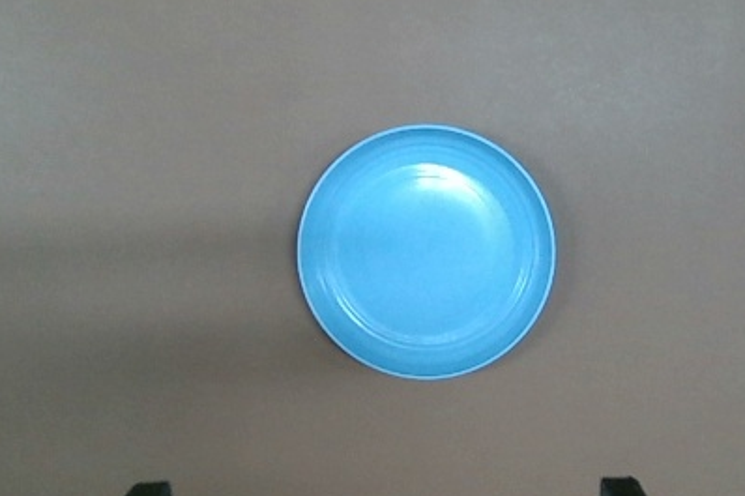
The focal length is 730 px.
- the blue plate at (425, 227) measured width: 19.7 cm.
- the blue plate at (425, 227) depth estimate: 56.9 cm.
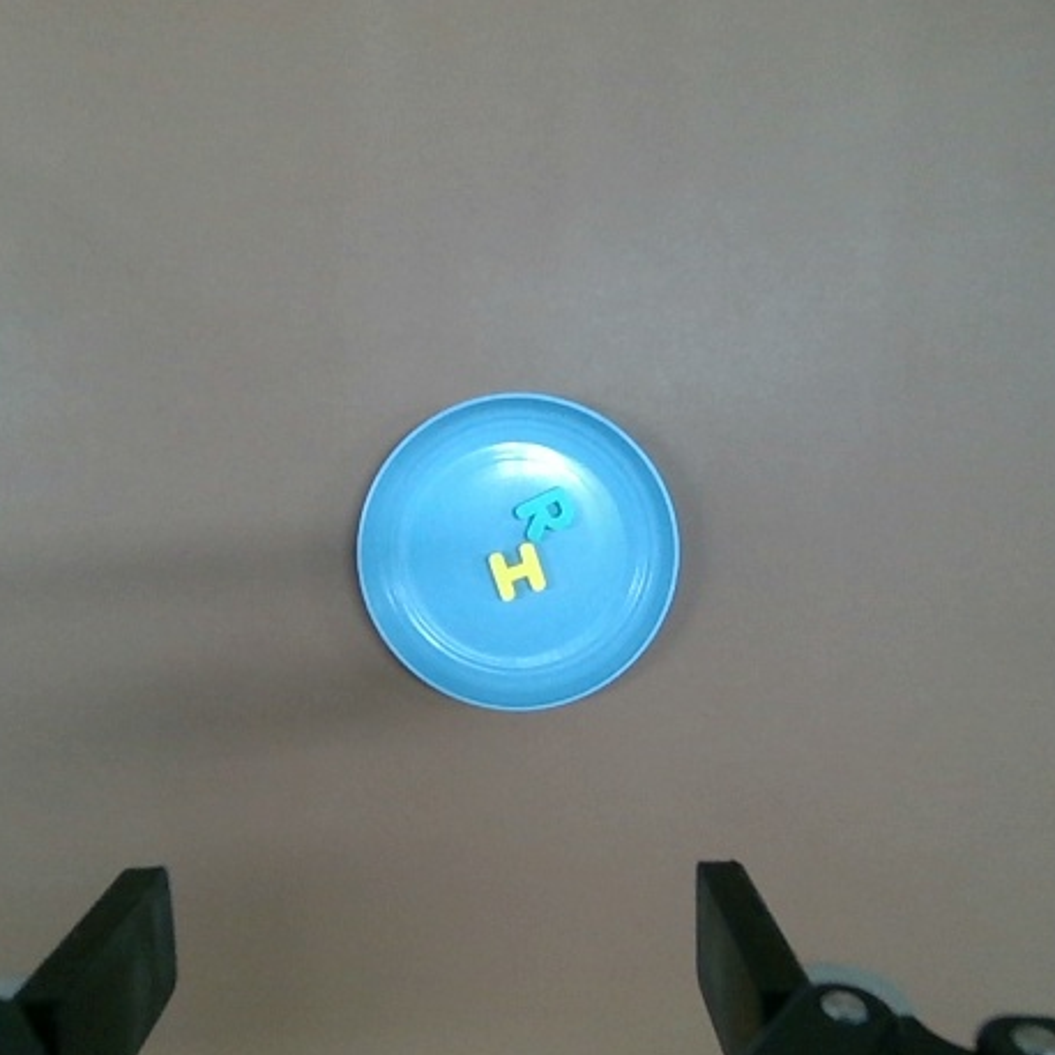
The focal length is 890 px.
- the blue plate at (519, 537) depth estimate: 56.3 cm.
